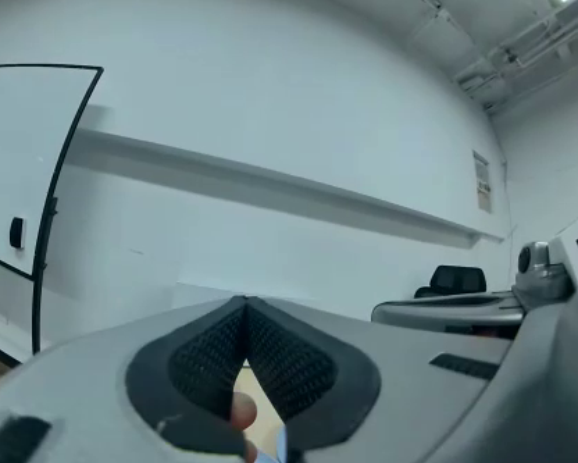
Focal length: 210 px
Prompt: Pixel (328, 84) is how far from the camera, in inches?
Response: about 40.4 inches

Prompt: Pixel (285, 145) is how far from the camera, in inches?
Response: about 36.2 inches

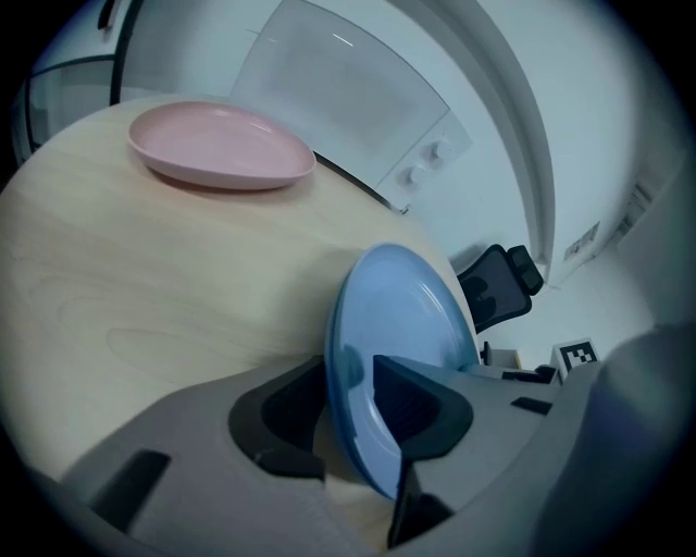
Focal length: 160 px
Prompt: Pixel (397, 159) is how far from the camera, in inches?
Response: about 11.4 inches

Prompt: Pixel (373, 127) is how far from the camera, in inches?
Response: about 9.5 inches

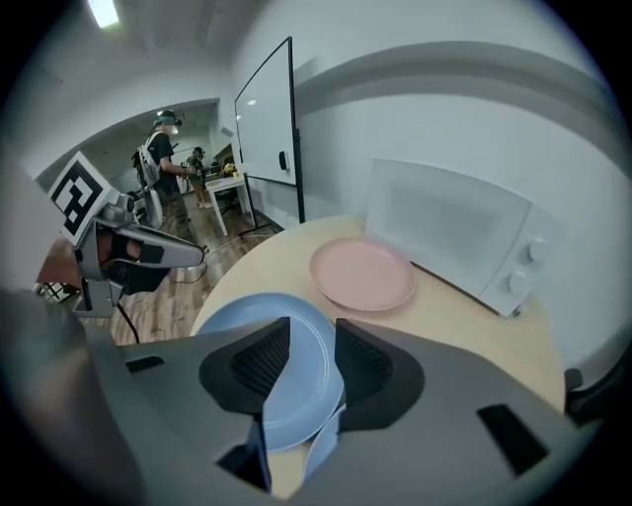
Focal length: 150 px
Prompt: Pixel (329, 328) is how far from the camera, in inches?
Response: about 8.9 inches

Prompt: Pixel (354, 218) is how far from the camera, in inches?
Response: about 24.5 inches

